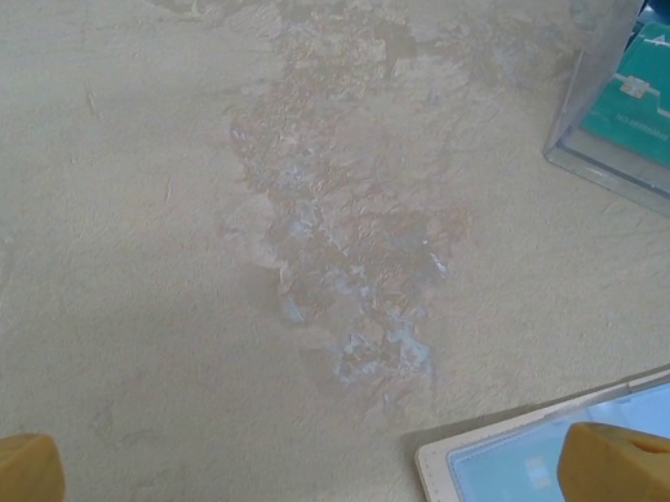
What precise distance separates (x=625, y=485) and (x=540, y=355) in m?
0.151

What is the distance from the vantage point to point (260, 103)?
0.255m

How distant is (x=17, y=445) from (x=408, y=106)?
9.38 inches

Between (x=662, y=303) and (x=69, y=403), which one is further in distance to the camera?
(x=662, y=303)

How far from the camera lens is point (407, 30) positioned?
29.7 centimetres

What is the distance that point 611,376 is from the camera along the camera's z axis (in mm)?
222

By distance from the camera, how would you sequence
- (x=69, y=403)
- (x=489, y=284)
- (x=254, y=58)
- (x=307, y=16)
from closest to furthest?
1. (x=69, y=403)
2. (x=489, y=284)
3. (x=254, y=58)
4. (x=307, y=16)

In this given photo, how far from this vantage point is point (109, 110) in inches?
9.38

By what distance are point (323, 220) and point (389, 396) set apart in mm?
83

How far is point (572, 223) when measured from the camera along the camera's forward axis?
10.02 inches

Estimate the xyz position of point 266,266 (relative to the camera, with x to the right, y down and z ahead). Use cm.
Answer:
(-3.0, 0.7, 21.6)

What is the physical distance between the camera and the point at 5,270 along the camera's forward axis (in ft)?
0.642

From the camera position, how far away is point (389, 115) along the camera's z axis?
0.872 ft

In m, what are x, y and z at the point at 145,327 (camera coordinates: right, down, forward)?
(-0.076, 0.030, 0.196)

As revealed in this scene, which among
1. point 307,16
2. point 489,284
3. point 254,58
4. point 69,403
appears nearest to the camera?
point 69,403

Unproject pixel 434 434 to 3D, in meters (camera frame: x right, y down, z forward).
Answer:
(0.039, 0.072, 0.197)

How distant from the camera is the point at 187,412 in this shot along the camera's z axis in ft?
0.606

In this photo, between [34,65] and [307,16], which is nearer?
[34,65]

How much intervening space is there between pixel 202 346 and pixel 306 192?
0.086 metres

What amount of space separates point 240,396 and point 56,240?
0.103 m

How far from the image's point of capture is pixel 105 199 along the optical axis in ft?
0.713

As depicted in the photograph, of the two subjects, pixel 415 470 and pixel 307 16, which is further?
pixel 307 16

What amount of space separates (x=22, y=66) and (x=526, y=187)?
0.849ft
